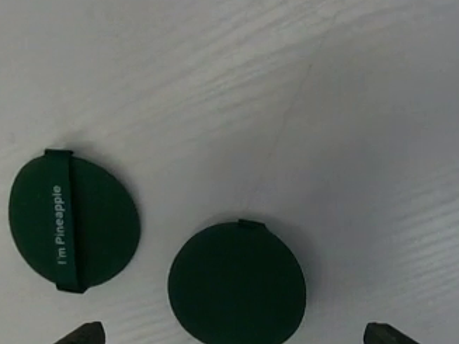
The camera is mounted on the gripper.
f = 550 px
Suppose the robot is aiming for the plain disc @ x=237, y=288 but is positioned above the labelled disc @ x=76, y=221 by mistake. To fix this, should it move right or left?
right
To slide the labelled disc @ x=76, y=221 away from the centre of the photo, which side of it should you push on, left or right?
right
